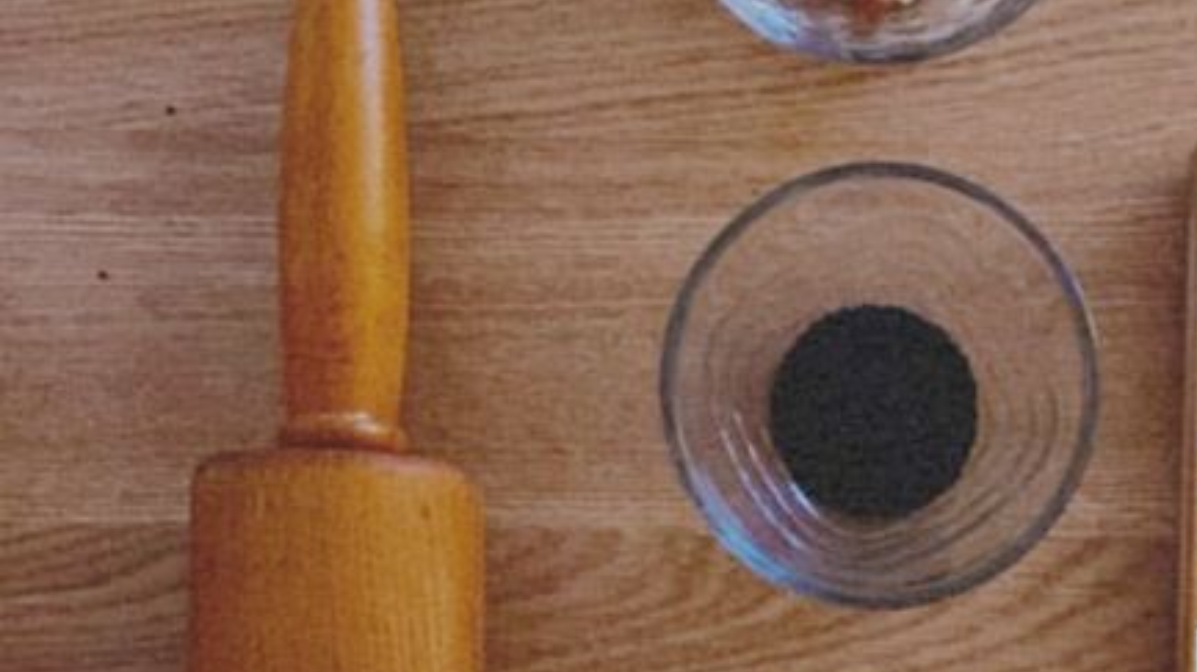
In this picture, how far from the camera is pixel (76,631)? 72.5cm
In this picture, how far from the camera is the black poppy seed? 69.4cm
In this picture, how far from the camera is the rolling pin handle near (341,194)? 67.2cm
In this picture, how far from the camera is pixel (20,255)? 72.4cm
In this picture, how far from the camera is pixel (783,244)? 70.3cm
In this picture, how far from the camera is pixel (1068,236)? 71.7cm
